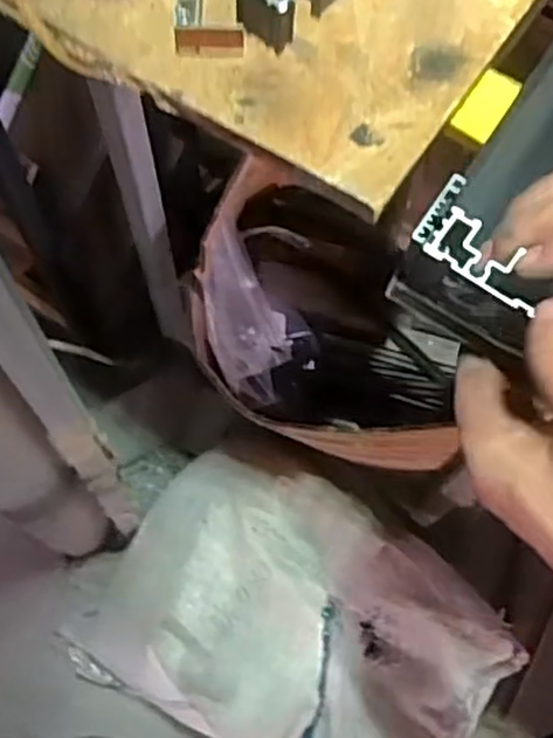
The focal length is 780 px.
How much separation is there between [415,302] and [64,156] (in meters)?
0.677

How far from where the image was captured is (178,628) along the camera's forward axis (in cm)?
97.5

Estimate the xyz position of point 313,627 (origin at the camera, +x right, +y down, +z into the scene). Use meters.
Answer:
(0.044, 0.305, 0.953)

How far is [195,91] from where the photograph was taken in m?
0.391

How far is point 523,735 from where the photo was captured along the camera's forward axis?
1.142 metres

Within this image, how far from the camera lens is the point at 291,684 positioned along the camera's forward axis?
0.922m

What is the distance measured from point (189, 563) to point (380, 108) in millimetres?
732

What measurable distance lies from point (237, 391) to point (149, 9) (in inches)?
20.15

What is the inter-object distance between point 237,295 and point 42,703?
2.243 feet

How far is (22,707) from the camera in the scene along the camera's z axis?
1.143 metres

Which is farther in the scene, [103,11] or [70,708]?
[70,708]

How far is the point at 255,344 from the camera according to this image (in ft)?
2.871

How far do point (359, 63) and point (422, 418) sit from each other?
1.869 feet

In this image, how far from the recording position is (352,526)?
97.5 cm

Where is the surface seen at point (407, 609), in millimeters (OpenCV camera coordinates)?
(150, 276, 928)

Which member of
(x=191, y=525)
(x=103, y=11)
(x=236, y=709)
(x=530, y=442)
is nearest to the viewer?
(x=530, y=442)

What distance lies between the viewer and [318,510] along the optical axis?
0.991 metres

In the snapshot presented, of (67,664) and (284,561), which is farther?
(67,664)

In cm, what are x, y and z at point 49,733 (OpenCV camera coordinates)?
(-32.3, 51.6, 113.8)

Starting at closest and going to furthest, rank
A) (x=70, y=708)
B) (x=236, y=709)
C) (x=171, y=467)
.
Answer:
(x=236, y=709), (x=70, y=708), (x=171, y=467)

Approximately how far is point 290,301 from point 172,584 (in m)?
0.386

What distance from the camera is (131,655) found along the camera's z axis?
1042 mm
